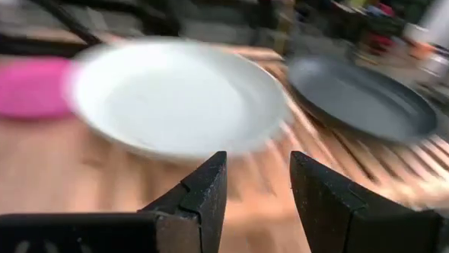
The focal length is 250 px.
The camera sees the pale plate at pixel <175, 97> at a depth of 0.25 m.
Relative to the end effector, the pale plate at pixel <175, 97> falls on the left.
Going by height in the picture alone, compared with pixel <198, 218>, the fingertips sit higher.
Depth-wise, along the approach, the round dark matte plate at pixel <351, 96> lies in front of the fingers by 0.22 m.
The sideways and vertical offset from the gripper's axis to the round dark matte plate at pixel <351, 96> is 0.14 m right and 0.03 m down.
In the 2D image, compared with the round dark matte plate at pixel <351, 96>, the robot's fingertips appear lower.
